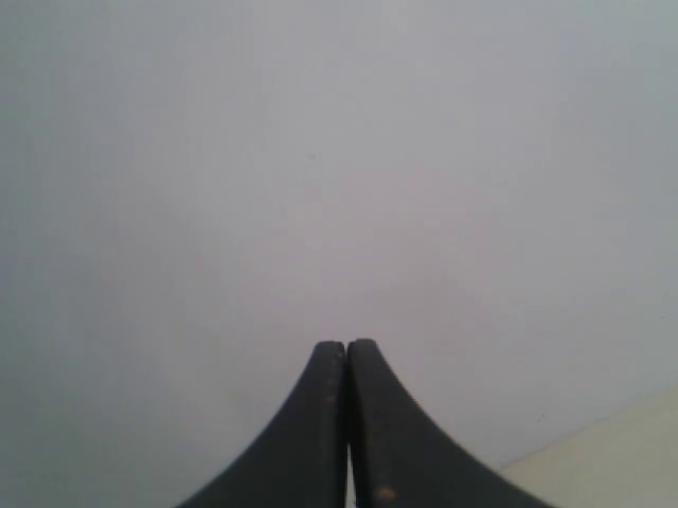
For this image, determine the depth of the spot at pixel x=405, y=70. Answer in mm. Somewhere near 590 mm.
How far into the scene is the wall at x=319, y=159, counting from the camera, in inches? That's 24.1 in.
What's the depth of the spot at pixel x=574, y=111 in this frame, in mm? The spot at pixel x=574, y=111 sits about 592 mm away.
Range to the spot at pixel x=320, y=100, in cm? I'd estimate 59.8 cm.
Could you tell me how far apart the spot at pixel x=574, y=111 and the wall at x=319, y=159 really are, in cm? Straight line: 29.3 cm.
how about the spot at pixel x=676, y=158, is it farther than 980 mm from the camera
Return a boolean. False
